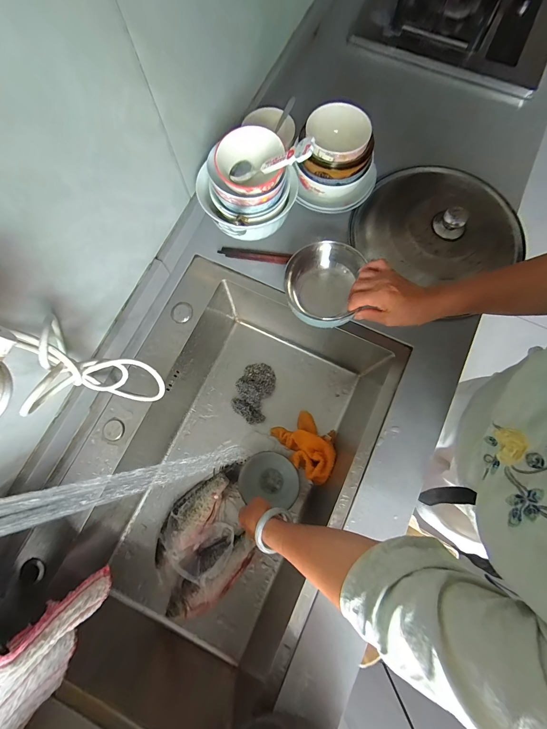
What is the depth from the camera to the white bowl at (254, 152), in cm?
47.8
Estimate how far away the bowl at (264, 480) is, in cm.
64.1
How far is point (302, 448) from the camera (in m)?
0.614
